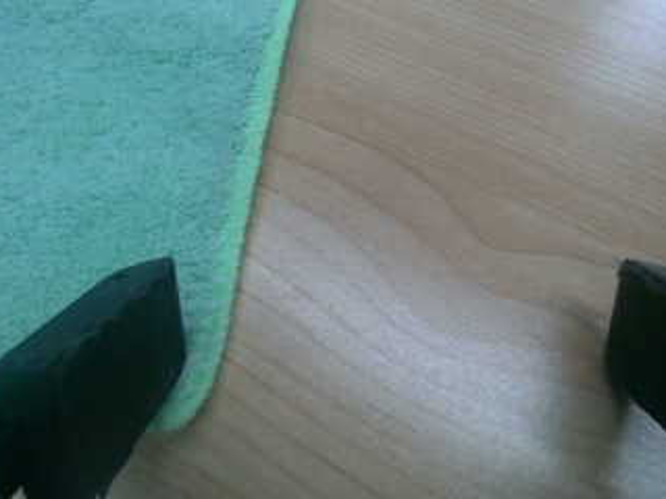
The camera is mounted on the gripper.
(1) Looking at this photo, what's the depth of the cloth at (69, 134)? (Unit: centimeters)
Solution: 13.0cm
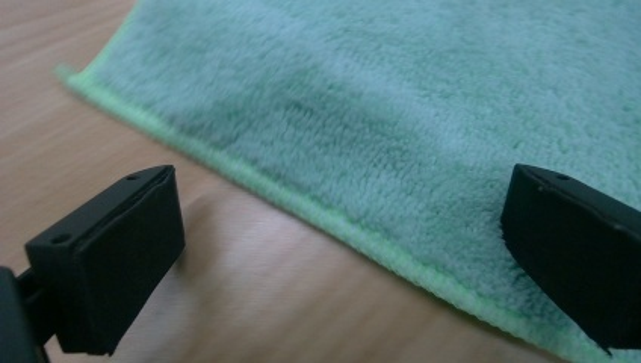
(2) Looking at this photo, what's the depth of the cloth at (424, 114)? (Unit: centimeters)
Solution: 9.9cm
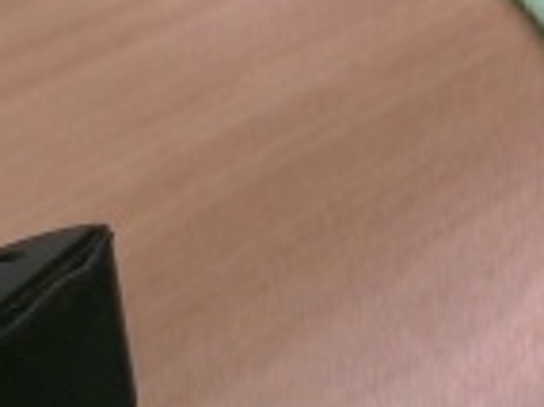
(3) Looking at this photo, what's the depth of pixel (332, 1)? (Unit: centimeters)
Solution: 17.5cm
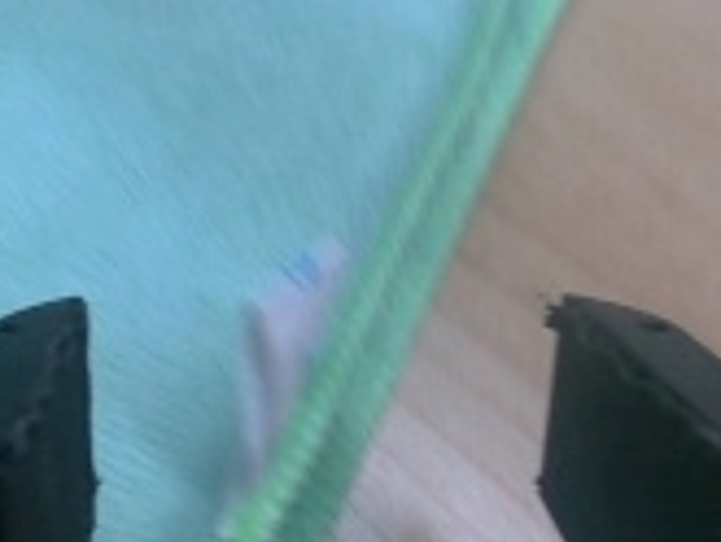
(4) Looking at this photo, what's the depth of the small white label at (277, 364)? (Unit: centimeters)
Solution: 15.2cm
